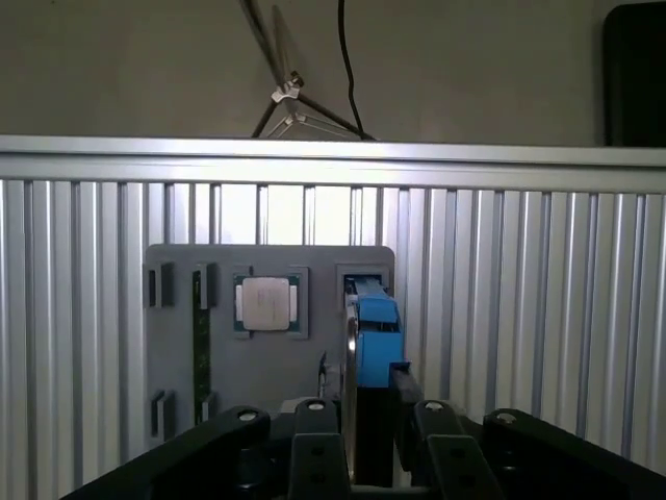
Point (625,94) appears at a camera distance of 42.1 in.
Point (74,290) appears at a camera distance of 13.7 in.
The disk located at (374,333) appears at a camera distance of 7.1 in.
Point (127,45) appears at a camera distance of 44.8 in.
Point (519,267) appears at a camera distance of 13.6 in.
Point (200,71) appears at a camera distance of 44.8 in.
